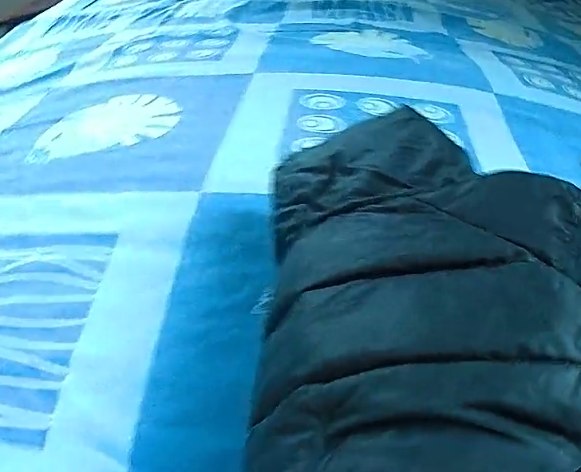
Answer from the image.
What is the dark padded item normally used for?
Keeping the wearer warm
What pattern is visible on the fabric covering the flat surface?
The fabric is divided into blue rectangular panels bearing pale leaf shapes, swirls and wavy lines.
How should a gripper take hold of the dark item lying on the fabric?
Pinch a fold gently, avoiding snags
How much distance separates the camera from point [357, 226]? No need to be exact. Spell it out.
twenty centimetres
